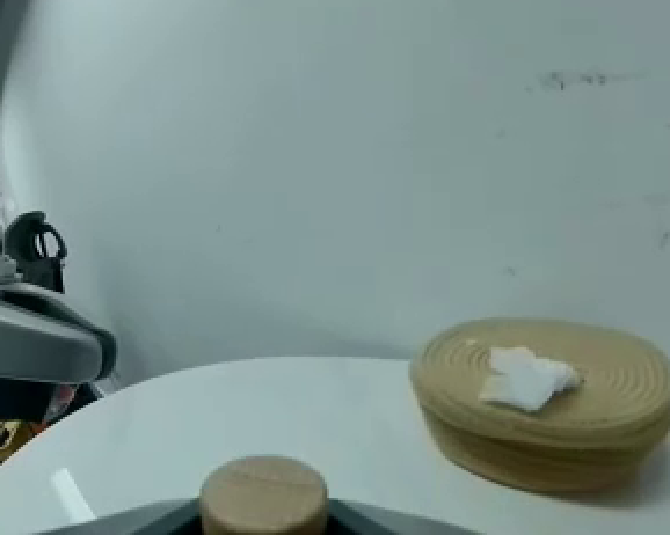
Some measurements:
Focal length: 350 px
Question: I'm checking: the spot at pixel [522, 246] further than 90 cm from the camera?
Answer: No

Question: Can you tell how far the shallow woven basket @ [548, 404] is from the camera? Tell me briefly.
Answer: I'd say 22.4 cm.

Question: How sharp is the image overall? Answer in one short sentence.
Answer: The image is somewhat soft and lacks fine detail.

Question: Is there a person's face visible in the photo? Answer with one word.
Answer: No

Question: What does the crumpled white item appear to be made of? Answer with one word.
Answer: Paper

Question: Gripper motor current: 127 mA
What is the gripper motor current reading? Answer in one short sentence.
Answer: The gripper motor current is 127 mA.

